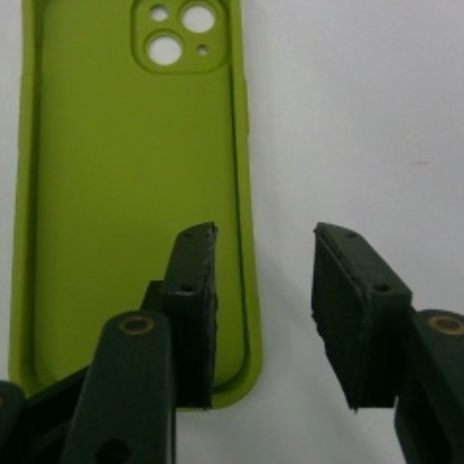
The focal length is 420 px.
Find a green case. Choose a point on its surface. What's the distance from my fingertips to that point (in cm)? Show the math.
Where the fingertips would meet: at (262, 263), depth: about 11.2 cm
Green case: at (132, 174), depth: about 15.1 cm
Ahead = object depth - fingertip depth = 15.1 - 11.2 = 3.9 cm
Right of the fingertips: about -4.3 cm
Down from the fingertips: about -2.9 cm
Straight-line distance = sqrt(ahead^2 + right^2 + down^2) = sqrt(3.9^2 + (-4.3)^2 + (-2.9)^2) = 6.5 cm
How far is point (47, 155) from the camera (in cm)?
15.0
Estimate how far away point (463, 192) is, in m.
0.157
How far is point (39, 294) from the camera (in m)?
0.142
